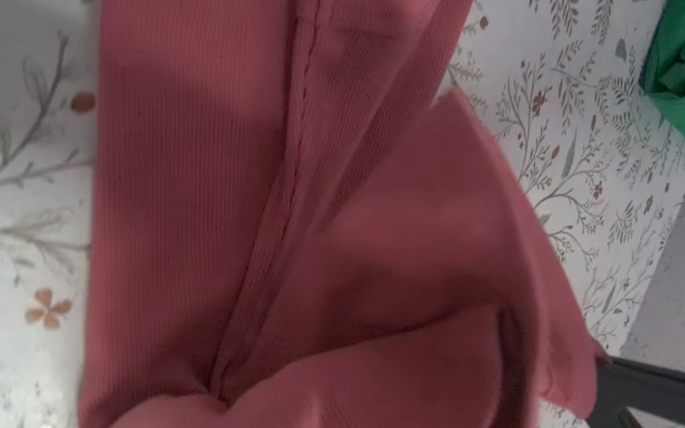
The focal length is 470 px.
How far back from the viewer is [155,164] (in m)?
0.15

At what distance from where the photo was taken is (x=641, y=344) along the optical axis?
0.64m

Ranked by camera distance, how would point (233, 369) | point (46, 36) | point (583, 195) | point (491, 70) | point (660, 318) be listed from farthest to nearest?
point (660, 318), point (583, 195), point (491, 70), point (233, 369), point (46, 36)

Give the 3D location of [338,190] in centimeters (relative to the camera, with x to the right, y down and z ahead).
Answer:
(-0.4, -0.8, 19.4)

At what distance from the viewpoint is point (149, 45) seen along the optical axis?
146 mm

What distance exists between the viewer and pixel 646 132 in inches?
17.37

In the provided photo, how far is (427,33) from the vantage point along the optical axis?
223mm

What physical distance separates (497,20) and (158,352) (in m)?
0.23

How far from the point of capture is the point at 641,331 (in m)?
0.64

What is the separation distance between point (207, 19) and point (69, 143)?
58 millimetres

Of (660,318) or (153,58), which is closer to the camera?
(153,58)

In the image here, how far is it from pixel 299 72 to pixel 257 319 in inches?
3.49

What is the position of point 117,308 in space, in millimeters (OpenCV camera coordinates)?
(-78, 31, 151)

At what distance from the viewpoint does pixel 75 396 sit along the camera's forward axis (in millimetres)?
150

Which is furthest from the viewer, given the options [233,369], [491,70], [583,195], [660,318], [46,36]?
[660,318]

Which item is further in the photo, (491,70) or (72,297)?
(491,70)

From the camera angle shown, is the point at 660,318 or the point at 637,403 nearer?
the point at 637,403

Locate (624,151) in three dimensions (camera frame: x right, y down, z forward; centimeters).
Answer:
(21.6, -4.1, 41.9)

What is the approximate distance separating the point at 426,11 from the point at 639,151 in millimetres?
306

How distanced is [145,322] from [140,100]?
0.07 m

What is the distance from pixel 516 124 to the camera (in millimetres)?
305

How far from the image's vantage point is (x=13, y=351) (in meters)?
0.13

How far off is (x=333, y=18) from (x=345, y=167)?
2.01 inches
